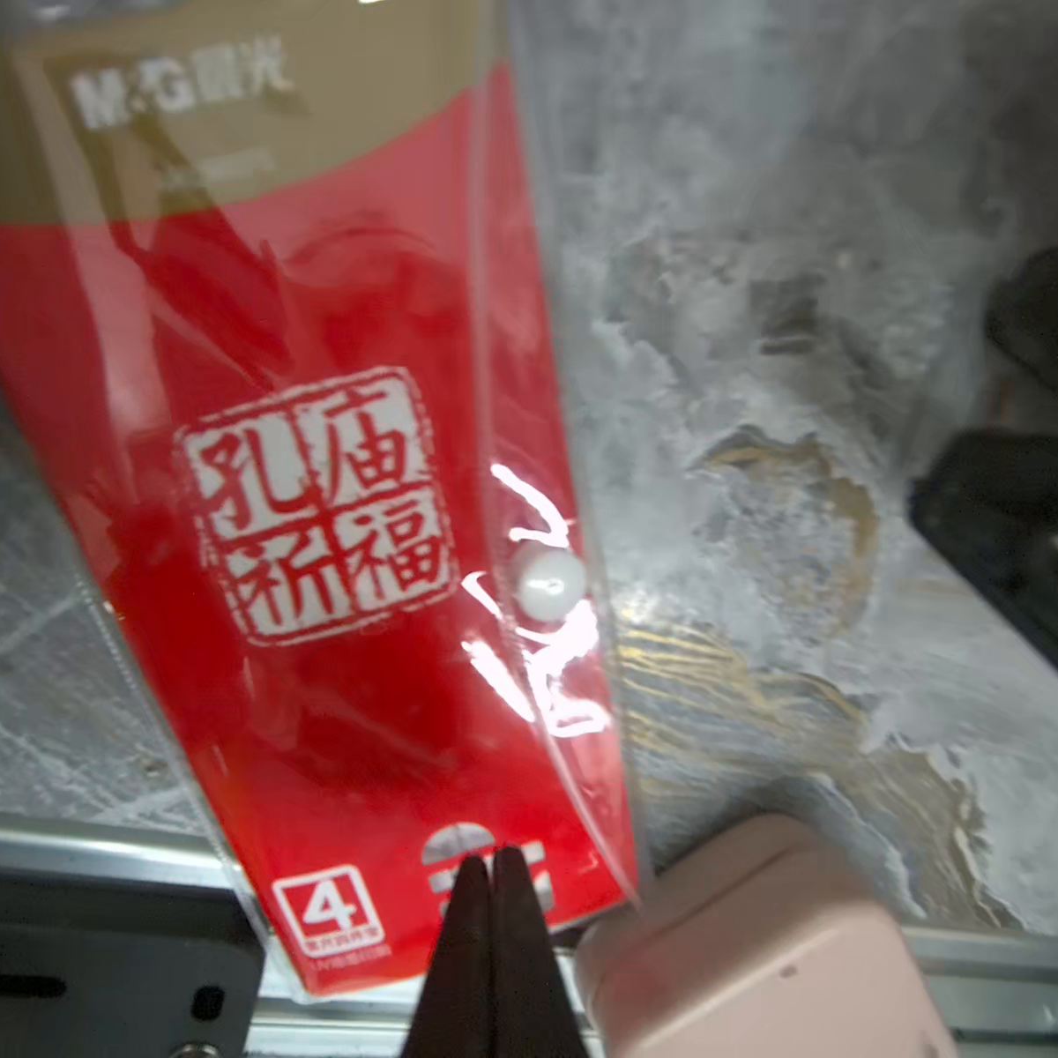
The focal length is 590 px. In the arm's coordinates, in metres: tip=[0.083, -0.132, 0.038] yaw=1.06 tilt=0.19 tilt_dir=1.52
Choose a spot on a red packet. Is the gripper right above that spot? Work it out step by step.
Red packet: at (234, 200)
Going straight down, the gripper lands at: (464, 780)
Gap right in the picture: about -0.029 m
Gap up in the picture: about 0.092 m
Picture right, in the arm's axes = (cos(yaw), sin(yaw)) = (cos(1.06), sin(1.06)) = (0.489, 0.872)
Picture up, in the arm's axes = (-sin(yaw), cos(yaw)) = (-0.872, 0.489)
Move = gap right * picture right + gap up * picture up = -0.029 * (0.489, 0.872) + 0.092 * (-0.872, 0.489) = (-0.094, 0.020) m
New position = tip + move = (0.083, -0.132) + (-0.094, 0.020) = (-0.011, -0.112) m
Length of the move = sqrt((-0.094)^2 + 0.020^2) = 0.096 m
Lined up (within 0.02 m)? 0.096 >= 0.02, so no
